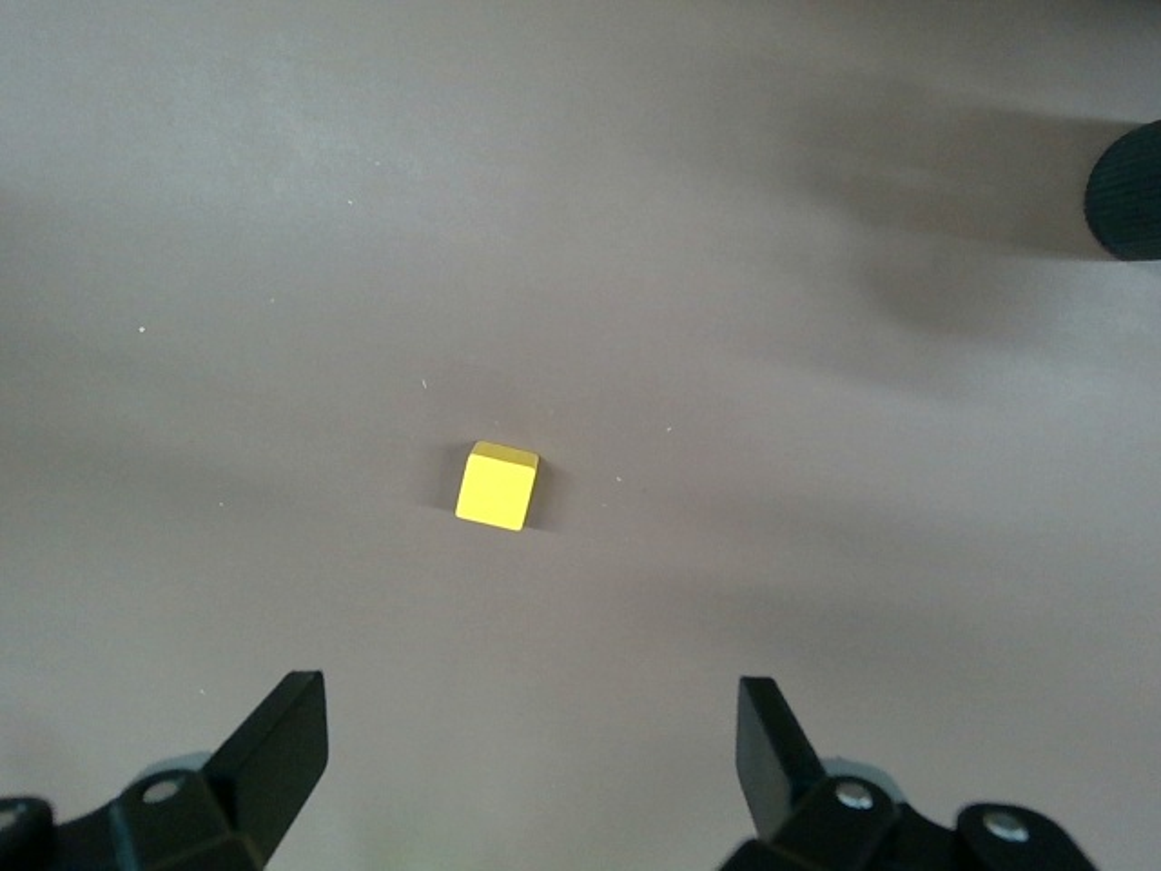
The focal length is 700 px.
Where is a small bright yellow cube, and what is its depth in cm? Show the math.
Location: (501, 472)
Opposite edges: (463, 477), (530, 493)
Apparent span = sqrt((530 - 463)^2 + (493 - 477)^2) = 69 px
Real span: about 5.0 cm
Distance = focal length * real span / apparent span = 700 * 5.0 / 69 = 50.7 cm
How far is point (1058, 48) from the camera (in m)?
0.487
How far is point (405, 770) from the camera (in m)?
0.611
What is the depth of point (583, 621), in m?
0.580
